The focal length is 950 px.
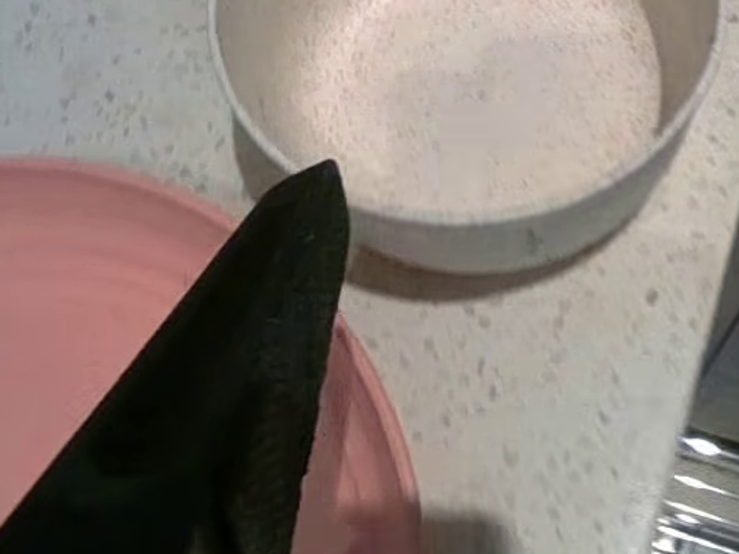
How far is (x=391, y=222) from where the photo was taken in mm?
213

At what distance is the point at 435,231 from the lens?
0.696 feet

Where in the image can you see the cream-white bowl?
(466,21)

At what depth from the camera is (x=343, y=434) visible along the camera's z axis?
22.5 centimetres

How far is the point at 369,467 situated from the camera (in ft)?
0.716

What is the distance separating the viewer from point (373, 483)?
217 millimetres

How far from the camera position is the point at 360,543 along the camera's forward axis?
21.8cm

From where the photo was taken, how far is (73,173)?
0.255m
